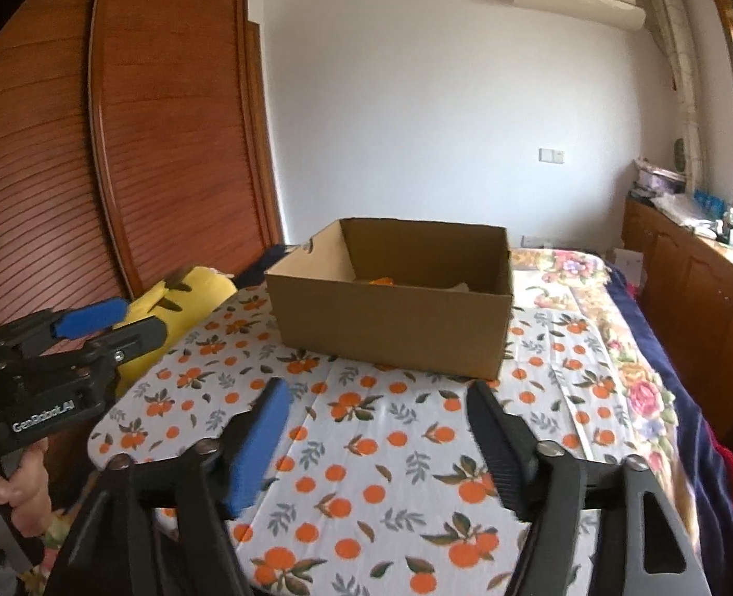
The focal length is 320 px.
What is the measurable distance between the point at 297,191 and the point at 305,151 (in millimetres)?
319

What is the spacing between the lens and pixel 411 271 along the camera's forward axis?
577mm

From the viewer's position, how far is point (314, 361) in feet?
1.407

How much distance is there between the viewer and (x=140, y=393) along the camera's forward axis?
37.7cm

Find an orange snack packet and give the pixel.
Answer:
(381,281)

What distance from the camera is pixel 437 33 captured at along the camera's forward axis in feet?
4.779

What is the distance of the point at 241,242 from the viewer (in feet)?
3.907

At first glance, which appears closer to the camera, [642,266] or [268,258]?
[268,258]

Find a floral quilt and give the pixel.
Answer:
[594,319]

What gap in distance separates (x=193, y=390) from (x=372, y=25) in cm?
223.7

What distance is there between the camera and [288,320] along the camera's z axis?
0.427 meters

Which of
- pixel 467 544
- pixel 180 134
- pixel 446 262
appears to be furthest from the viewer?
pixel 180 134

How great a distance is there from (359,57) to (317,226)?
4.270ft

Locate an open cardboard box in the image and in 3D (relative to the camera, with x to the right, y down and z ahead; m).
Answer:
[394, 319], at (0.032, 0.025, 0.361)

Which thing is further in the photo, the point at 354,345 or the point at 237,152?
the point at 237,152

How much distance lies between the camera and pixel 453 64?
1545mm

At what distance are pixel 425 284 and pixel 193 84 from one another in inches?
39.82

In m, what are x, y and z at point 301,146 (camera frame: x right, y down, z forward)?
(-0.477, -1.098, 2.102)

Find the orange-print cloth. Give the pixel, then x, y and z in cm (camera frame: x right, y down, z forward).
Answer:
(386, 465), at (1.9, 16.3, 28.1)

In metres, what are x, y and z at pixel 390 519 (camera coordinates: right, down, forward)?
(0.020, 0.192, 0.229)

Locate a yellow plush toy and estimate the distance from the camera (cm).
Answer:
[178, 293], 71.0 cm

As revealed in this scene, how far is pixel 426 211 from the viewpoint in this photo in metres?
2.099
